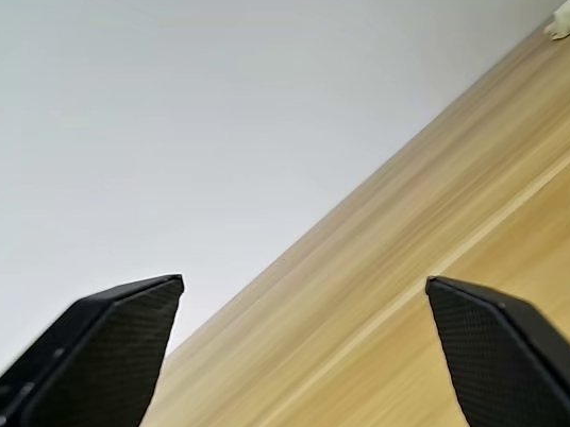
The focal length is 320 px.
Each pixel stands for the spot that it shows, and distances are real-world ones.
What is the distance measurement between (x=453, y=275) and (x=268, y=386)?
20.2 centimetres

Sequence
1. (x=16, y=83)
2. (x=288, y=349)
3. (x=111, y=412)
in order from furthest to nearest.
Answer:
(x=16, y=83), (x=288, y=349), (x=111, y=412)

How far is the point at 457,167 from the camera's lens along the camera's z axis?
0.408 meters

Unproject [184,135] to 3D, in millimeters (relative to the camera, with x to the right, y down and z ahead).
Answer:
(-167, -128, 560)

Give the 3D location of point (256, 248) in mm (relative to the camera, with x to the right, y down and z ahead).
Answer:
(-53, 65, 599)

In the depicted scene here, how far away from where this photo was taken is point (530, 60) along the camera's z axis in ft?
1.752

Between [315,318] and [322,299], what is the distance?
0.106 ft

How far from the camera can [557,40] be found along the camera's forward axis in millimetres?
514

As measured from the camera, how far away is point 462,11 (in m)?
0.585

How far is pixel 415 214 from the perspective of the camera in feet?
1.273

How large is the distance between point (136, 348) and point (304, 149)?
0.534 m

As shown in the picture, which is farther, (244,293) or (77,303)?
(244,293)

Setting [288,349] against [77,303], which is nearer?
[77,303]

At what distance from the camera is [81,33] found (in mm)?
545

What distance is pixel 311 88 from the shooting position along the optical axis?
22.47 inches

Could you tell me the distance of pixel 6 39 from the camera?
534 millimetres

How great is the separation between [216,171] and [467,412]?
0.536m

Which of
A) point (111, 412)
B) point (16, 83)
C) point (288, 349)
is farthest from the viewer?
point (16, 83)

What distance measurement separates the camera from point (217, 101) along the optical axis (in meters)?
0.559

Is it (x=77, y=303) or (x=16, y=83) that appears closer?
(x=77, y=303)

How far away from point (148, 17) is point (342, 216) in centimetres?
44.4

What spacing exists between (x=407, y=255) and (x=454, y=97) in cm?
42.2

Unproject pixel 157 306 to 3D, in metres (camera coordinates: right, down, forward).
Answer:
(-0.033, 0.025, 0.084)
